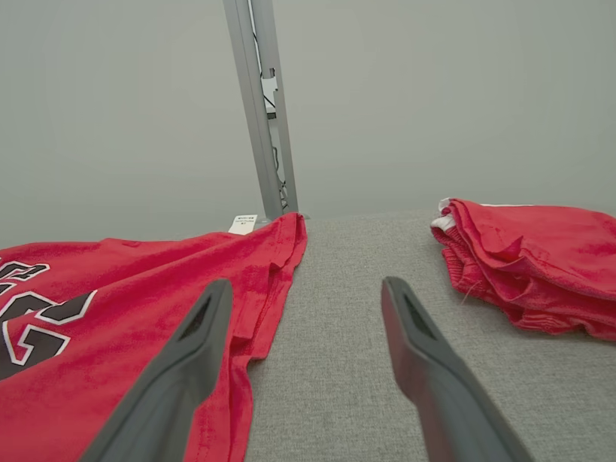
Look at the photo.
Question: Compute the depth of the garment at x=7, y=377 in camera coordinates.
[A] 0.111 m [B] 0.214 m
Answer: [B] 0.214 m

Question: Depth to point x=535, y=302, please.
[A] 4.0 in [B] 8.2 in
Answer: [B] 8.2 in

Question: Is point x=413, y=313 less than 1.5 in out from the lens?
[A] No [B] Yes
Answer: [A] No

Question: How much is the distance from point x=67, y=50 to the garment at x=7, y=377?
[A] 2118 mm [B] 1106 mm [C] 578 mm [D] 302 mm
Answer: [C] 578 mm

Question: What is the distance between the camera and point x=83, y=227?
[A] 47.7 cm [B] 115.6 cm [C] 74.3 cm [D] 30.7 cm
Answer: [C] 74.3 cm

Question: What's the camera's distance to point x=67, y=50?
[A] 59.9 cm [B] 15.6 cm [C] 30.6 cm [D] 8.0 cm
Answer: [A] 59.9 cm

